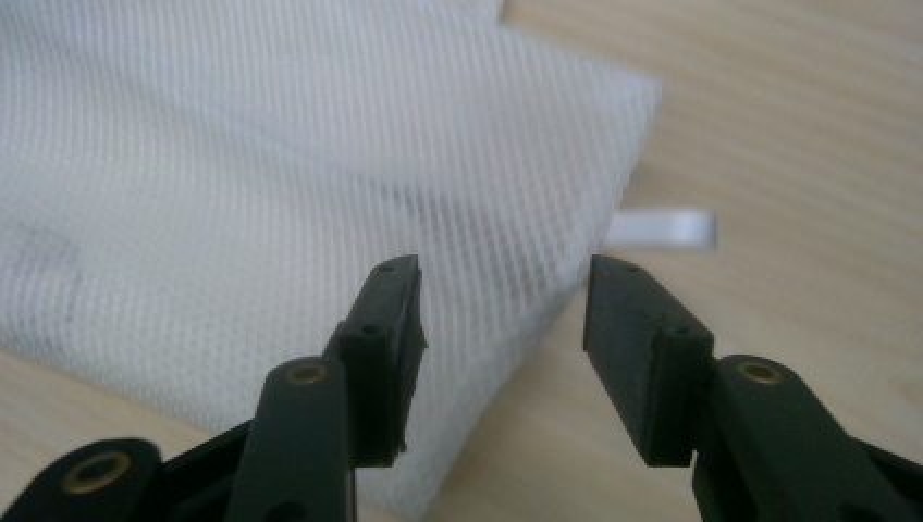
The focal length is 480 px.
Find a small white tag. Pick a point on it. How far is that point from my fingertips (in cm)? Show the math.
Where the fingertips would meet: at (498, 288), depth: about 11.2 cm
Small white tag: at (662, 229), depth: about 16.6 cm
Forward = object depth - fingertip depth = 16.6 - 11.2 = 5.4 cm
Right of the fingertips: about 6.2 cm
Down from the fingertips: about -1.7 cm
Total distance = sqrt(forward^2 + right^2 + down^2) = sqrt(5.4^2 + 6.2^2 + (-1.7)^2) = 8.4 cm
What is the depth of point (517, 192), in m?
0.159
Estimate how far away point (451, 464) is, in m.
0.149
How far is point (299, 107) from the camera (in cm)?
17.2
